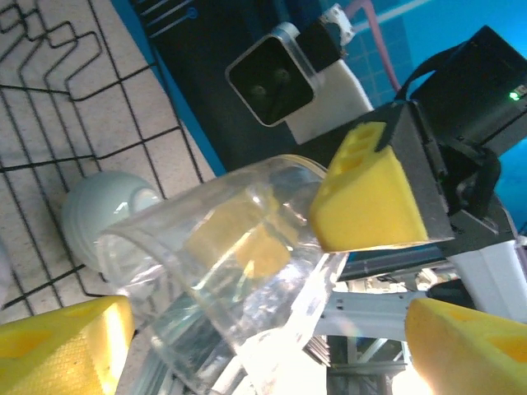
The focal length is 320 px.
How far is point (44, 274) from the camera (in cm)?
31.0
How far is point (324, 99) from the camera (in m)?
0.18
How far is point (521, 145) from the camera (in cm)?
57.7
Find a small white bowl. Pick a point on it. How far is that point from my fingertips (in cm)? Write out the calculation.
Where the fingertips would meet: at (267, 314), depth ≈ 9.3 cm
Small white bowl: at (107, 197), depth ≈ 31.3 cm
Ahead = object depth - fingertip depth = 31.3 - 9.3 = 22.0 cm
Right of the fingertips ≈ -15.4 cm
Down from the fingertips ≈ -3.4 cm
Total distance = sqrt(ahead^2 + right^2 + down^2) = sqrt(22.0^2 + (-15.4)^2 + (-3.4)^2) = 27.1 cm
